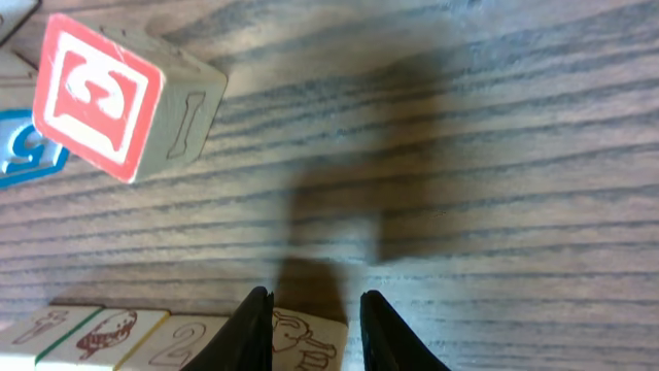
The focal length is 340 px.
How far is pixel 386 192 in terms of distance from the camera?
3.99 inches

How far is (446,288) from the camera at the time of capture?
107 mm

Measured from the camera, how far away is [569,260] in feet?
0.318

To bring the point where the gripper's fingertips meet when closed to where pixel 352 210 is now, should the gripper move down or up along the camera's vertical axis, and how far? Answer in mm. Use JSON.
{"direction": "up", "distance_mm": 26}

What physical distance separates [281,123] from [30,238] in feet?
0.391

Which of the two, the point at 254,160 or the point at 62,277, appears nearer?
the point at 254,160

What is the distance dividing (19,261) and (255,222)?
0.111m

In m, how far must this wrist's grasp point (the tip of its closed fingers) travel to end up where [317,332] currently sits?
0.023

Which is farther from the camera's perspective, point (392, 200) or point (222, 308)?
point (222, 308)

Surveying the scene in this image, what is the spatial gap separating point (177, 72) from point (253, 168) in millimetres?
38

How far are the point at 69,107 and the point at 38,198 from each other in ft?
0.246

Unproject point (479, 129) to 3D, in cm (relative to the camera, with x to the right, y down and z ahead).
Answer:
(4.2, -1.5, 9.2)

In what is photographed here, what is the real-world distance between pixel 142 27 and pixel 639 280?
16.4 centimetres

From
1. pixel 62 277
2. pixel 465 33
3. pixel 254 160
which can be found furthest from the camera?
pixel 62 277

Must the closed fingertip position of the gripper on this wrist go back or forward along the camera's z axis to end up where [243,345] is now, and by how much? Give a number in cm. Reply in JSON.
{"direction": "back", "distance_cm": 3.0}

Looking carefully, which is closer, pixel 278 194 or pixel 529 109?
pixel 529 109

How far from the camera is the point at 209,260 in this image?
0.121 meters

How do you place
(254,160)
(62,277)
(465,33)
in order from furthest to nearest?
(62,277), (254,160), (465,33)

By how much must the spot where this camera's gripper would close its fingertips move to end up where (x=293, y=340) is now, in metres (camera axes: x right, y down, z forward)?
(-0.010, 0.016, 0.013)

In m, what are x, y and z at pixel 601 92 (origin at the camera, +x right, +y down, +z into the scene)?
(0.070, -0.023, 0.084)

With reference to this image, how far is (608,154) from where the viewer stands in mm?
87

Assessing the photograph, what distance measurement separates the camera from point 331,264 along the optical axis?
0.112 m

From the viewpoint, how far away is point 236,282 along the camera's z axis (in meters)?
0.121

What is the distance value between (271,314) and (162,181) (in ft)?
0.217

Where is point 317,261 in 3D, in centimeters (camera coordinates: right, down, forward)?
(-0.3, 2.6, 11.2)

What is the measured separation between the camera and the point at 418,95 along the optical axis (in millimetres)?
92

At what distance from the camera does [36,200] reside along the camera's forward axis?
0.128 m
